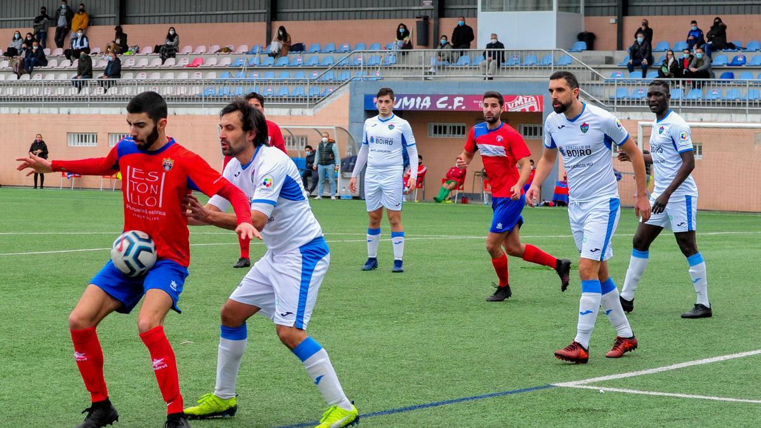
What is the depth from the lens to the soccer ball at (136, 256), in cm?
556.6
